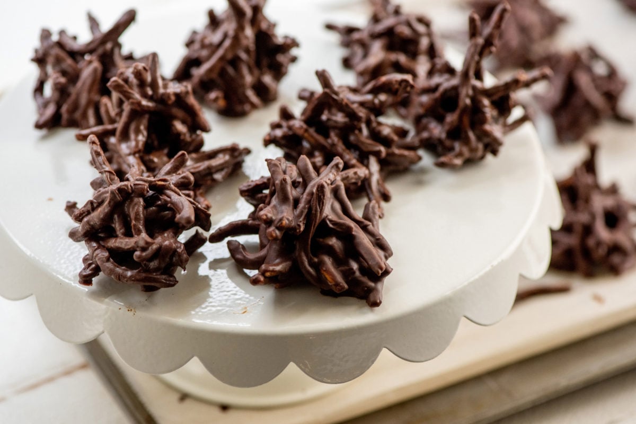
What's nearer the camera in this picture, the pedestal base of cake stand or the spot at (270, 318)?
The spot at (270, 318)
Depth check: which is nearer the camera, the spot at (321, 157) or the spot at (167, 55)?
The spot at (321, 157)
Please determine how far apart the spot at (254, 241) and the chocolate haystack cookie near (310, 233) are.
33 mm
Using depth, how far is the pedestal base of cake stand near (247, 396) from the spot at (270, 318)?
74 mm
Estimate, in the real 3D scene, the distance from the spot at (321, 157) to the spot at (167, 55).
123 mm
depth from camera for the chocolate haystack cookie near (310, 233)
332 mm
700 mm: is the spot at (254, 241) farther than that from the camera?
No
